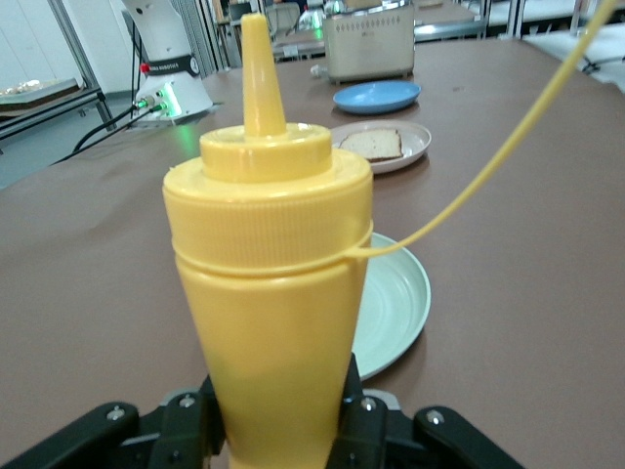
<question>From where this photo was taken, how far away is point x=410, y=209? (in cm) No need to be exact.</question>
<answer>47 centimetres or so.</answer>
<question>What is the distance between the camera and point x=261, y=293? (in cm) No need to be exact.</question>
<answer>That's 10 centimetres.</answer>
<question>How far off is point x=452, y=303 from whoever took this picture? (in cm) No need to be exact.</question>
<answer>I'd estimate 33 centimetres.</answer>
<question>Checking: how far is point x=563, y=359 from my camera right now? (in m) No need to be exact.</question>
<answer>About 0.27 metres.</answer>
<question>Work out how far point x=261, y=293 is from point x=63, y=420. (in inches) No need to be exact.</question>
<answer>11 inches or so.</answer>
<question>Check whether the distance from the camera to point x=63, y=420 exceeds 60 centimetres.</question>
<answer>no</answer>
